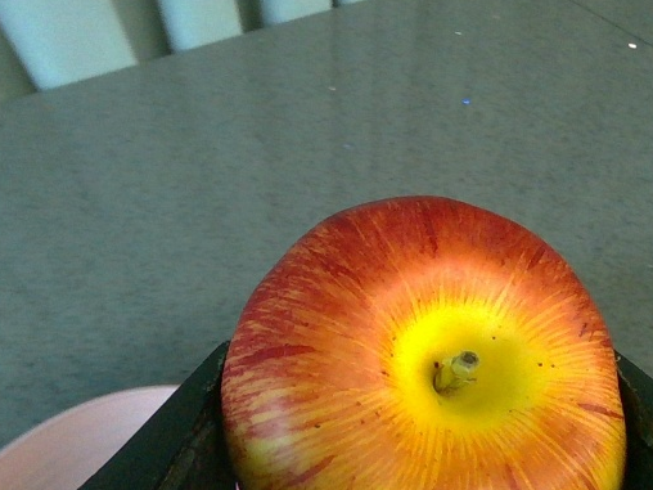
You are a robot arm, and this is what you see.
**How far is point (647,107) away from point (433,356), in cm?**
Approximately 45.3 centimeters.

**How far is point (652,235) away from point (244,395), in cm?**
Approximately 34.9 centimeters.

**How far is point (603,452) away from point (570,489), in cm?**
Approximately 0.8 centimeters.

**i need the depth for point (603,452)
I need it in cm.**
I'd estimate 7.0 centimeters.

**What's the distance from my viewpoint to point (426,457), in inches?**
Approximately 2.7 inches.

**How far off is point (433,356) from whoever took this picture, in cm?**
Approximately 7.6 centimeters.

